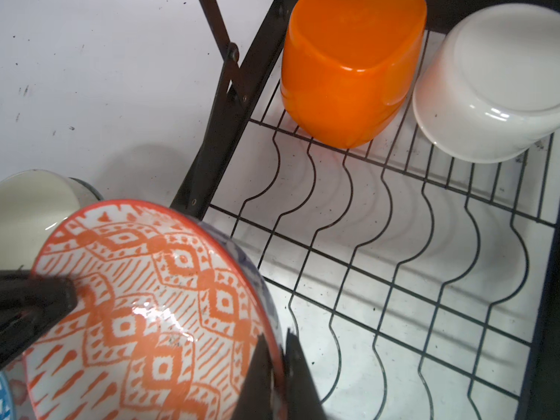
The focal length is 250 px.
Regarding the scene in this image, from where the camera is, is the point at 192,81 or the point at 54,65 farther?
the point at 54,65

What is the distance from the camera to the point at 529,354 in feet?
0.589

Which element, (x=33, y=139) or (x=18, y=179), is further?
(x=33, y=139)

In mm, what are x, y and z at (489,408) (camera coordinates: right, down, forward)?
(147, 130, 180)

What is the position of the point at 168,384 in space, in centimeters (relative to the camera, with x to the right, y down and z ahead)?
(-5.8, 8.5, 13.2)

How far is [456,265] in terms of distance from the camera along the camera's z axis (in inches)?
7.92

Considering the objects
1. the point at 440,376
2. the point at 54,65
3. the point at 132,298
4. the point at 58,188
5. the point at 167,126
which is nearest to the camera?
the point at 132,298

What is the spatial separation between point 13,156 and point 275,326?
1.329 feet

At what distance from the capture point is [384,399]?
189mm

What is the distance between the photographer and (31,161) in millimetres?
298

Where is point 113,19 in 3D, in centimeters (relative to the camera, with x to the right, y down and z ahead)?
(-22.8, -24.3, 33.4)

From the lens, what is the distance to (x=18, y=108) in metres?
0.319

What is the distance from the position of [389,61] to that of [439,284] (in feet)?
0.525

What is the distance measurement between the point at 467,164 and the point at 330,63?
0.148 metres

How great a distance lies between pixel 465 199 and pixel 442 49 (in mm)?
113

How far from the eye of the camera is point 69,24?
343 millimetres

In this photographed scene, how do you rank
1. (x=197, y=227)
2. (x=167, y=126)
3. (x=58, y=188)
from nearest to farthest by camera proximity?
(x=197, y=227)
(x=58, y=188)
(x=167, y=126)

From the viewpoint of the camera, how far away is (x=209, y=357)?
13.3 cm

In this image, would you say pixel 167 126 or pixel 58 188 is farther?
pixel 167 126

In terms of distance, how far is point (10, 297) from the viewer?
9.7cm

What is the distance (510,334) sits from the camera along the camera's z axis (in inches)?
7.13

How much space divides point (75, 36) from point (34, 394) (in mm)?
412

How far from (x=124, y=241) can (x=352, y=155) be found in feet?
0.614
